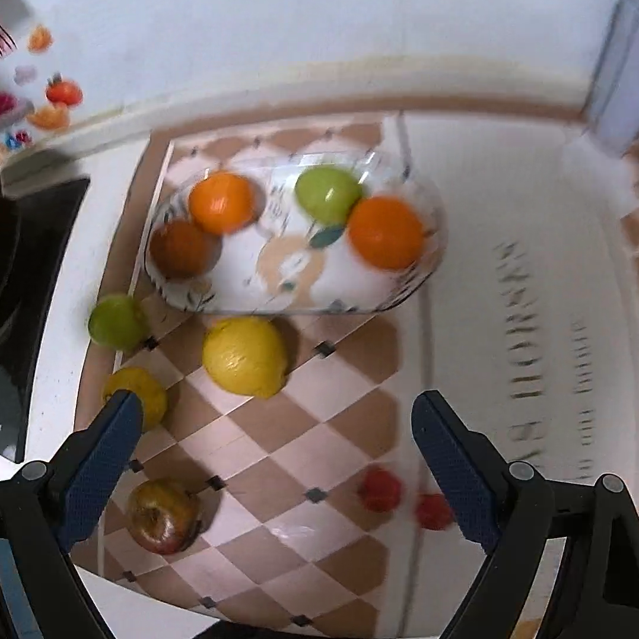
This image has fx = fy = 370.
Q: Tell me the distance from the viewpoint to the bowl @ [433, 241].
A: Seen from the camera, the bowl @ [433, 241] lies at a depth of 27.5 cm.
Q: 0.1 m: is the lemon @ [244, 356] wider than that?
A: No.
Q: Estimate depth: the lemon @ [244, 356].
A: The lemon @ [244, 356] sits 25.6 cm from the camera.
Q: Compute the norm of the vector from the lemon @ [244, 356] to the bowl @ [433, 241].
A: Taking depth into account, the lemon @ [244, 356] and the bowl @ [433, 241] are 17.4 cm apart.
